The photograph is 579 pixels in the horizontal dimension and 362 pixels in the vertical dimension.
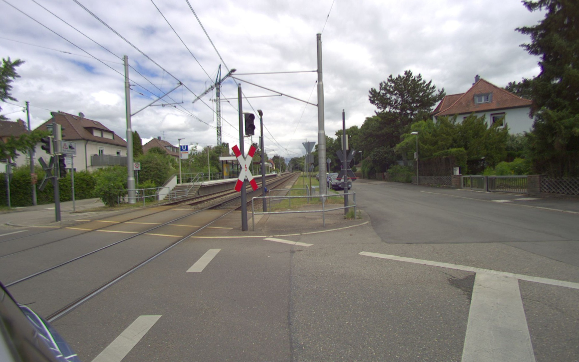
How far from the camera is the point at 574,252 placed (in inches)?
212

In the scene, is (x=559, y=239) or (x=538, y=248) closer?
(x=538, y=248)

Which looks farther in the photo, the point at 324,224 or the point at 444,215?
the point at 444,215

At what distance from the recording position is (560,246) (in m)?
5.80

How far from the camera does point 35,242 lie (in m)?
7.56

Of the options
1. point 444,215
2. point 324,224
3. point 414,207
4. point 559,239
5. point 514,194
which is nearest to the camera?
point 559,239

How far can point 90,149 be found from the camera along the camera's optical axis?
39.7 m

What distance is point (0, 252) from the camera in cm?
658

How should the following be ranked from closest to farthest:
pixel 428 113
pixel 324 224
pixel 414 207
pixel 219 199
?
1. pixel 324 224
2. pixel 414 207
3. pixel 219 199
4. pixel 428 113

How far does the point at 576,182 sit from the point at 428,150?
13.7m

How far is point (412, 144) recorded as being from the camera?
3221cm

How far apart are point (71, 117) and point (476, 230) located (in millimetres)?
50164

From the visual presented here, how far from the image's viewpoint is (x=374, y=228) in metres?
8.60

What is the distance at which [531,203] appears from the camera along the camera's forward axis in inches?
500

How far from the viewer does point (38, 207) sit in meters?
24.8

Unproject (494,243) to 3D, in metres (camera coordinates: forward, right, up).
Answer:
(6.34, 4.41, -1.29)

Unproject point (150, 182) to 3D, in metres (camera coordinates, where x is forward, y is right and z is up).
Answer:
(23.47, -10.47, -0.22)

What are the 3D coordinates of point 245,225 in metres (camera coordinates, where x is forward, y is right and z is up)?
(9.44, -1.23, -1.38)

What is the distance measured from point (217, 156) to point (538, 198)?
115 feet

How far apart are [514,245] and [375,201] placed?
40.1 feet

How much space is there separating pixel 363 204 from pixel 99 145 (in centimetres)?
3939

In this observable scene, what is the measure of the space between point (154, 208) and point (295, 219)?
29.7ft
